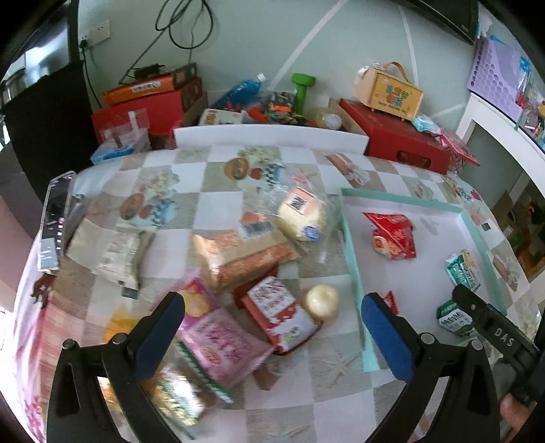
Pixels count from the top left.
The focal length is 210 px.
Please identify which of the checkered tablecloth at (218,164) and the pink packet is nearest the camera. pink packet
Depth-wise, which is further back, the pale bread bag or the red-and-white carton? pale bread bag
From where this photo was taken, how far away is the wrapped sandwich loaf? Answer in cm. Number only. 19.4
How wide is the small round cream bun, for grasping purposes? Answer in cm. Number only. 3.1
